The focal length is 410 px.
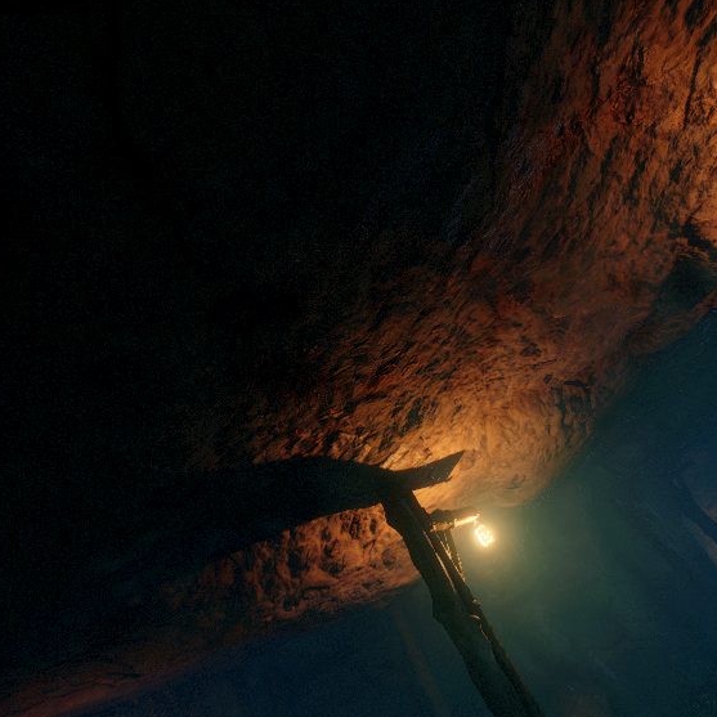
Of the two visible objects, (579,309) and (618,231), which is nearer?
(618,231)

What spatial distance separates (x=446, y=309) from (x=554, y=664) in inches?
399

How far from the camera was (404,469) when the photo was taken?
5.98 m

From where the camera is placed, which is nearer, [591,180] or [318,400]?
[318,400]

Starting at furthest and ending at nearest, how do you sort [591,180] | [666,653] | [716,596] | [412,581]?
[716,596] → [666,653] → [412,581] → [591,180]

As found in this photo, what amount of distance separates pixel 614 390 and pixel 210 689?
11.3 meters

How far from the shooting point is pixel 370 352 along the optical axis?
4039 mm

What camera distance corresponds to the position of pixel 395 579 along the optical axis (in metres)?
8.21

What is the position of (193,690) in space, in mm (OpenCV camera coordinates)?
(-3747, 7639, 9567)

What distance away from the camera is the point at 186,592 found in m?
5.28

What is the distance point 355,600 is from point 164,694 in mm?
5266

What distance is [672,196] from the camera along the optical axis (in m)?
4.98

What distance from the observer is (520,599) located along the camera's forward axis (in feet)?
33.2

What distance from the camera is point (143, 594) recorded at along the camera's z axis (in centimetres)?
496

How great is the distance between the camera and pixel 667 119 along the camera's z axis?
171 inches

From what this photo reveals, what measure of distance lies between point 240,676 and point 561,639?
26.3ft

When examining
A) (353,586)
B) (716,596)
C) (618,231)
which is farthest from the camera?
(716,596)

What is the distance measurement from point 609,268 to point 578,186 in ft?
5.52

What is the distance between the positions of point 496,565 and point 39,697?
8862mm

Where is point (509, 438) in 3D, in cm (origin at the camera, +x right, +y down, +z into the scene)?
(291, 153, 771)

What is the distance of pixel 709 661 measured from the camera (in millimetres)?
9867

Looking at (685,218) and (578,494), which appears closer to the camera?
(685,218)

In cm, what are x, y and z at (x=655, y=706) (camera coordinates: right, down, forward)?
(656, 765, 859)
